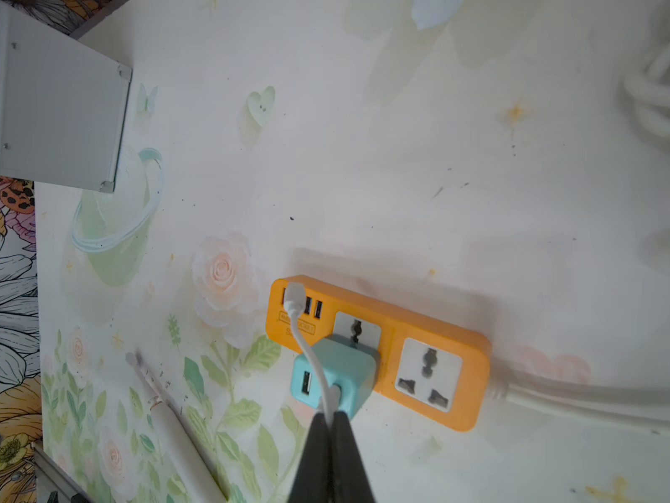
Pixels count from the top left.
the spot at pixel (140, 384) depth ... 37.6 centimeters
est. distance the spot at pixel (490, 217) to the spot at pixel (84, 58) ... 46.2 centimeters
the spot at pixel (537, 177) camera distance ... 17.3 centimeters
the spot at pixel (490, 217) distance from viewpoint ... 18.4 centimeters
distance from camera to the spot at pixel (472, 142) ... 18.9 centimeters
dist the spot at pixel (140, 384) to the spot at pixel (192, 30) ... 41.9 centimeters
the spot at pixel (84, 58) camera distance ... 33.2 centimeters
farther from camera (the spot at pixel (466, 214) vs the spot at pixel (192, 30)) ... the spot at pixel (192, 30)
